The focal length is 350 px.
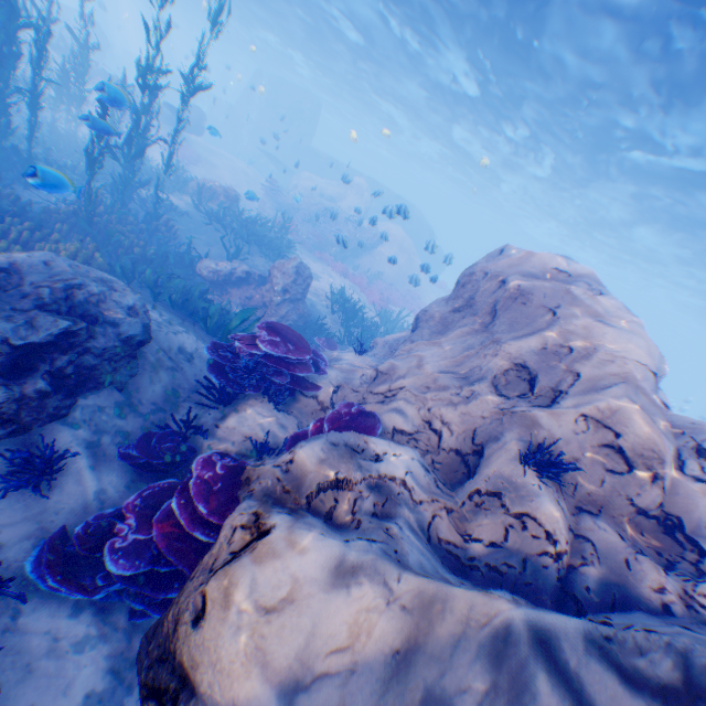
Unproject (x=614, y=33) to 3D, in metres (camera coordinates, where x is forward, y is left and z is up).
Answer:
(11.33, -8.41, 10.25)

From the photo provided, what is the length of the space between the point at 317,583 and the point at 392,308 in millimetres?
20532

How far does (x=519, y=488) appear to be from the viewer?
12.8 feet

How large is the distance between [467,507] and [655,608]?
5.92ft

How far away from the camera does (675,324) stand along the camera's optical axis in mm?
63094

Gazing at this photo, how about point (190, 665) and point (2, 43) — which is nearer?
point (190, 665)

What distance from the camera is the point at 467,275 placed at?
328 inches

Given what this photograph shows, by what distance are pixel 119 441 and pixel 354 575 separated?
3.64 metres

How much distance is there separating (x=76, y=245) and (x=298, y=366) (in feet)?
20.5

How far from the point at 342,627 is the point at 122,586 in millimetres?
2671

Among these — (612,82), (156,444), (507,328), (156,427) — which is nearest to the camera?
(156,444)

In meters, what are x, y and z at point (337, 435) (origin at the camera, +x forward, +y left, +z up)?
(4.16, 0.19, -0.97)

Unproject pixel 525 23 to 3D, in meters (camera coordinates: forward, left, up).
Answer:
(13.12, -6.42, 12.24)

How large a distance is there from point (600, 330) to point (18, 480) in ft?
24.5

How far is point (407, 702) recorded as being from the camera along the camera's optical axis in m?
2.05

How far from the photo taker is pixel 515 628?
2133 millimetres

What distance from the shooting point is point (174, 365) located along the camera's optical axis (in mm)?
6047

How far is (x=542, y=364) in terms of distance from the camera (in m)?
5.32

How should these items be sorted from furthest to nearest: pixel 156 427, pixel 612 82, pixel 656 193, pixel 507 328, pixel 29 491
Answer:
1. pixel 656 193
2. pixel 612 82
3. pixel 507 328
4. pixel 156 427
5. pixel 29 491

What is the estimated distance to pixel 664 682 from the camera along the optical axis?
76.1 inches

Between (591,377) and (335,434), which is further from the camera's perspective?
(591,377)

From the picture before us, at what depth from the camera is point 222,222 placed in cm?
1514

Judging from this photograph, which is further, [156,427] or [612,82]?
[612,82]
